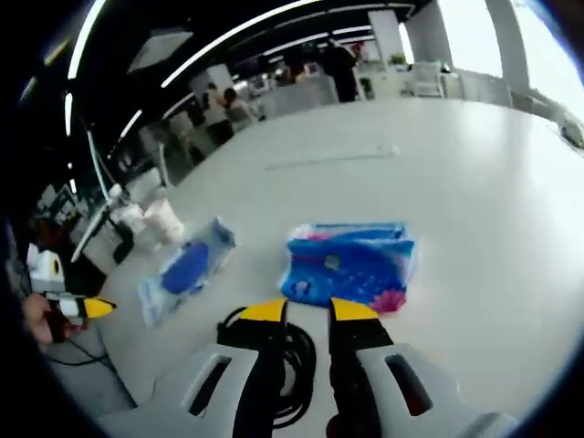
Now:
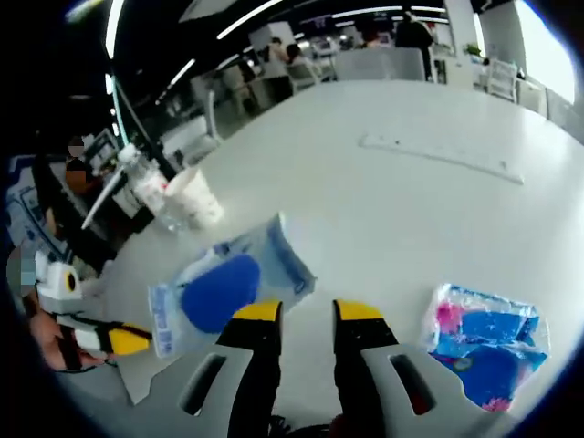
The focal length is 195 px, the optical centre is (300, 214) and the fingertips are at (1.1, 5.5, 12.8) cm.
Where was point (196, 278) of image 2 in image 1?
[171, 266]
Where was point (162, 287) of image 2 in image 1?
[148, 280]
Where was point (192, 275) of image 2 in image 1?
[169, 265]
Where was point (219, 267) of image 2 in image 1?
[185, 255]
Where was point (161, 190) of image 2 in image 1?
[141, 216]
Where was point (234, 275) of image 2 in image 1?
[195, 254]
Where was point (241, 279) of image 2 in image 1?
[199, 255]
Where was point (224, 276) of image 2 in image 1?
[189, 257]
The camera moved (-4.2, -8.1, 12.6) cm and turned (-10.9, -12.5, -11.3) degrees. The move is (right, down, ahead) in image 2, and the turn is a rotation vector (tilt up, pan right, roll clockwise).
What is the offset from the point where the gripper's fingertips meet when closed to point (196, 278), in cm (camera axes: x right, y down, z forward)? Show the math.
In image 1: (171, 266)
Lens distortion: large, but it has little effect on this depth
Without the rotation = (171, 266) rotated by (10.9, 12.5, 11.3) degrees = (224, 206)
Shift in y = 206 - 278 = -72 px
Pixels from centre = 206 - 214 = -8 px
Depth = (focal length * move down - pixels from centre * move ahead) / shift = (195 * (-8.1) - (-8) * 12.6) / (-72) = (-1579.5 - (-100.8)) / (-72) = -1478.7 / (-72) = 20.5 cm
Right of the camera: about -12.8 cm
Down from the camera: about 8.0 cm
Offset = (right, down, depth) - fingertips = (-12.8, 8.0, 20.5) - (1.1, 5.5, 12.8) = (-13.9, 2.5, 7.7) cm
Would the fingertips close on that exact spot? no
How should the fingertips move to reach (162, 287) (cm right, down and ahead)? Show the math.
In image 1: (148, 280)
Lens distortion: too large to triangulate
Depth: about 19.2 cm
Right of the camera: about -17.9 cm
Down from the camera: about 9.6 cm
Offset = (right, down, depth) - fingertips = (-17.9, 9.6, 19.2) - (1.1, 5.5, 12.8) = (-19.0, 4.1, 6.4) cm
Would the fingertips close on that exact spot? no
